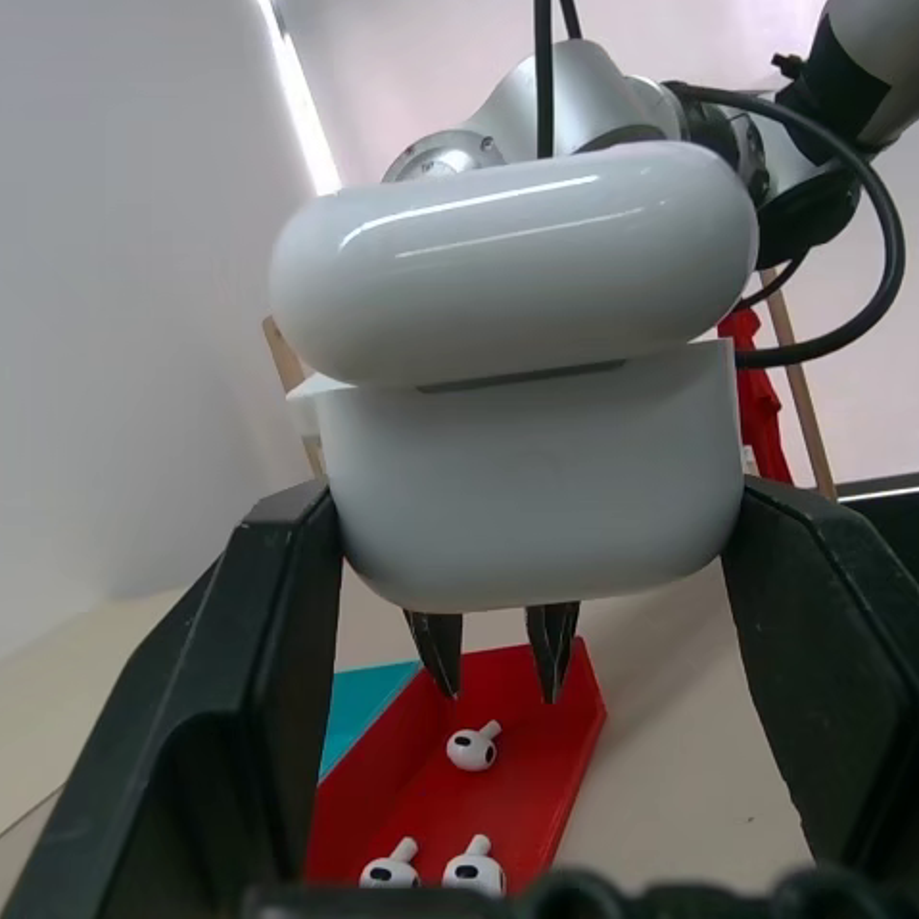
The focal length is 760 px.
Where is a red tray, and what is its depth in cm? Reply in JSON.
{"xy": [415, 793], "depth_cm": 28.0}
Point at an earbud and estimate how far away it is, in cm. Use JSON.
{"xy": [471, 747], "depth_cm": 28.1}
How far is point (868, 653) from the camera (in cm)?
6.2
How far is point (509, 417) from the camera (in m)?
0.082
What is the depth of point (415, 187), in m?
0.073
